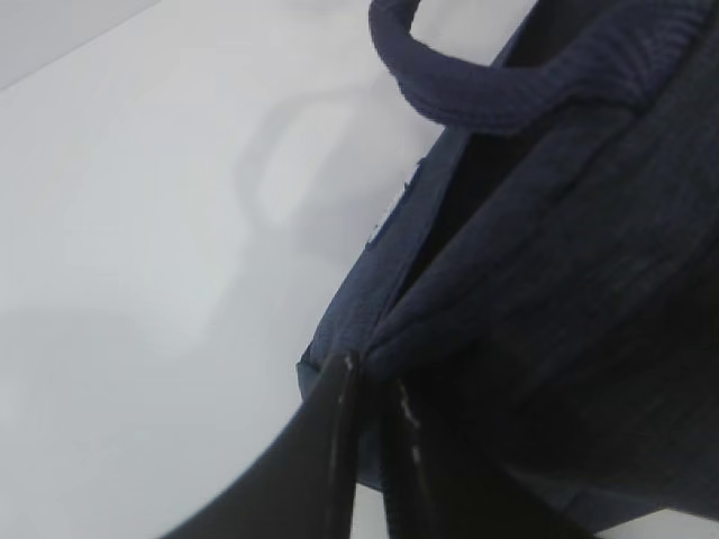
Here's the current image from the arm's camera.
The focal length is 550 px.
What depth would a depth sensor at the camera report for pixel <129, 136>? Report lengths in cm. Number only. 33.7
Give the depth of pixel <121, 192> relative to the camera. Report lengths in cm. Number only. 31.4
Who is nearer to the camera, pixel <334, 401> or pixel <178, 109>? pixel <334, 401>
Distance between pixel <237, 283> and pixel <334, 401> please
Report lengths in cm. Number only. 17.9
Distance of pixel <361, 100> from the lens? Report lengths in cm. Number only. 31.2
I want to know how far pixel <361, 100> is from pixel <79, 254>. Report lengths in cm. Number only. 17.4
